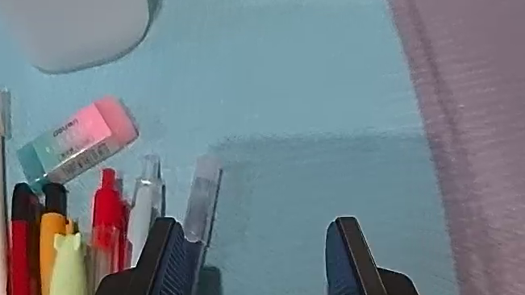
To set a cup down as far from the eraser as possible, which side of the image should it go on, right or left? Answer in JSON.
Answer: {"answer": "right"}
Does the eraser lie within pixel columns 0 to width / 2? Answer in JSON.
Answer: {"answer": "yes"}
